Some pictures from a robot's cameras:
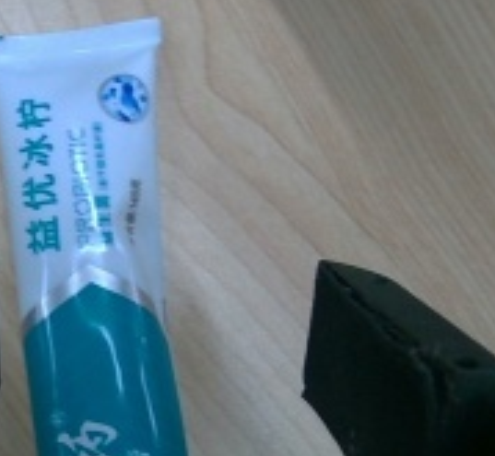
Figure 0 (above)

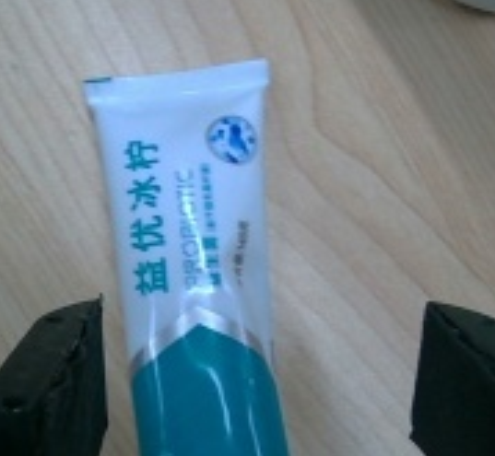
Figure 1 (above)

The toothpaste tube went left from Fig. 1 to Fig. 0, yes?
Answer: yes
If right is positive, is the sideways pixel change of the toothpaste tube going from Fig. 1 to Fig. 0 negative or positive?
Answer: negative
